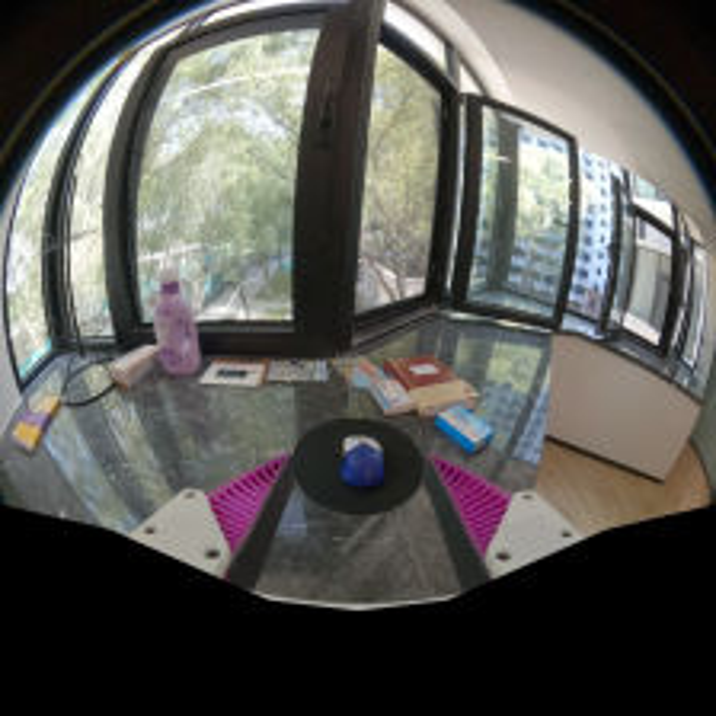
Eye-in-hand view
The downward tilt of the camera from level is 26°.
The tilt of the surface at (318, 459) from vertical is 90°.
